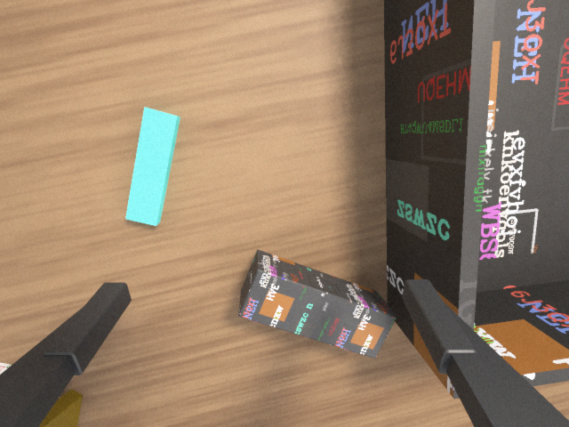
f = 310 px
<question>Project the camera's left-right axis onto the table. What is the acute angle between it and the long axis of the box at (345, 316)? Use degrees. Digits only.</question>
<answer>22</answer>
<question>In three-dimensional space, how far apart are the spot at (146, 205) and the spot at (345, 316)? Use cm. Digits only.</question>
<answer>13.5</answer>
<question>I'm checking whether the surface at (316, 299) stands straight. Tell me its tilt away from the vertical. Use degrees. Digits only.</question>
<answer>90</answer>
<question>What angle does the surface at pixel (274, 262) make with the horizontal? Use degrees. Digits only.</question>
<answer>90</answer>
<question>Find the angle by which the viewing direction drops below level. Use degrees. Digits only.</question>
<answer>75</answer>
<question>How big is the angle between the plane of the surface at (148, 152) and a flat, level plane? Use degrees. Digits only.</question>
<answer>0</answer>
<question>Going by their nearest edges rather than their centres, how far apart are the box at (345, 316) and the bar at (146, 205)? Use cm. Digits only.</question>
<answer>6.3</answer>
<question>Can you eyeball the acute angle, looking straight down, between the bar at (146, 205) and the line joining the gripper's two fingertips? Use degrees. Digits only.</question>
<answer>74</answer>
